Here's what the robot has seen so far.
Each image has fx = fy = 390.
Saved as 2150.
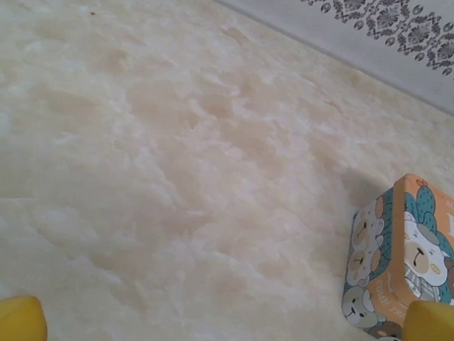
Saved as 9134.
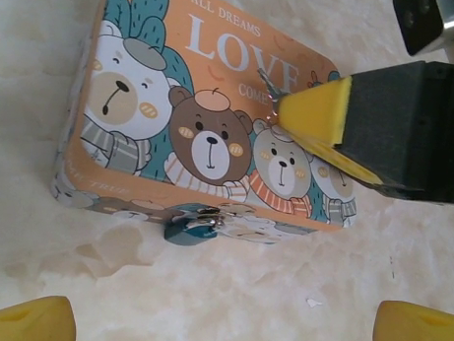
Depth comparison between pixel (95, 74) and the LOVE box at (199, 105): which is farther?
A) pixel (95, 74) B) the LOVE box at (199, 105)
B

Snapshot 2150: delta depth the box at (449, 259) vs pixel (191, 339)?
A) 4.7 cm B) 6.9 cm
A

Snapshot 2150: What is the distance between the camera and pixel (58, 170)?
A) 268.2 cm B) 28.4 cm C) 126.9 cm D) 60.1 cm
B

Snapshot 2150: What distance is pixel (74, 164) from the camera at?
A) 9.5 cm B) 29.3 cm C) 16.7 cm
B

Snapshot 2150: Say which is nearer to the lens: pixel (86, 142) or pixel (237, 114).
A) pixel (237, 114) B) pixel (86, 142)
B

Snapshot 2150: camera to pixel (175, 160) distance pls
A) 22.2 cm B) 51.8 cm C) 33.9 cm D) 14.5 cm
C

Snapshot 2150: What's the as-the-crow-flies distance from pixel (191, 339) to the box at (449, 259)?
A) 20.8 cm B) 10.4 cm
A

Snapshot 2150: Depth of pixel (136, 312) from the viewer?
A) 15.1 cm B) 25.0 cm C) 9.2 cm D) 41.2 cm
B

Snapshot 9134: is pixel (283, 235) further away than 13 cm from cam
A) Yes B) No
A

